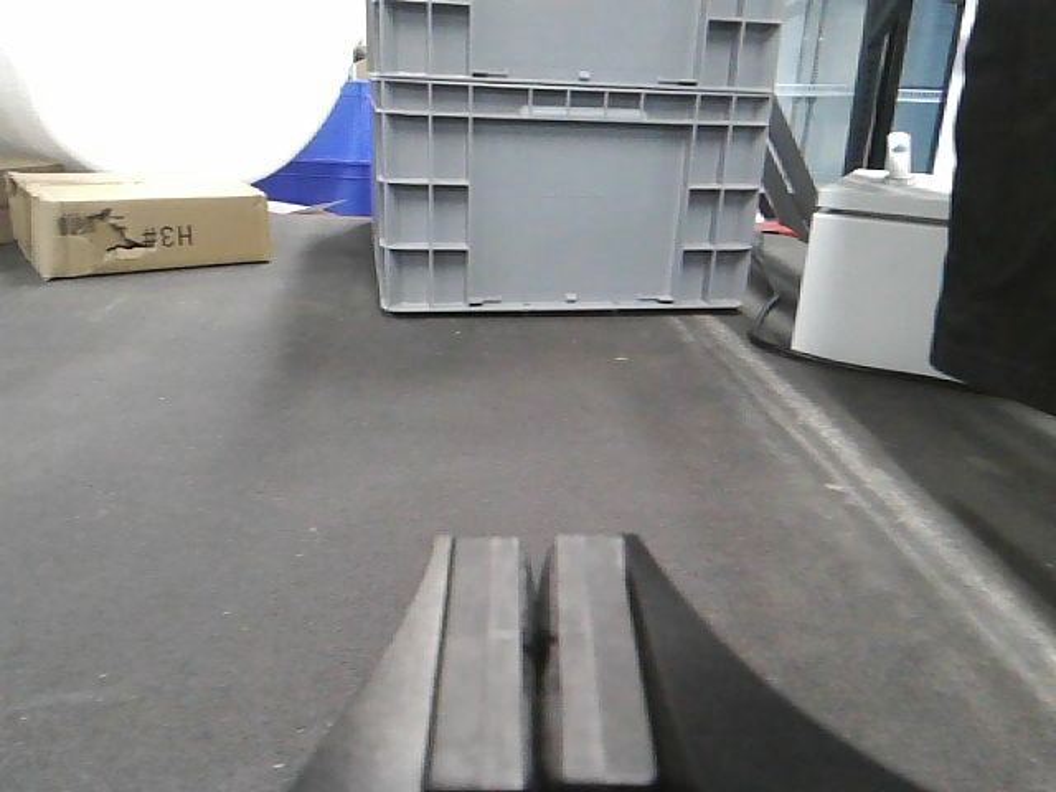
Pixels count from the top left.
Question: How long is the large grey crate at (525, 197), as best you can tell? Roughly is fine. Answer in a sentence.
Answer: That's around 383 mm.

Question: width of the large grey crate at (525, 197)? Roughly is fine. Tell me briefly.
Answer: roughly 217 mm

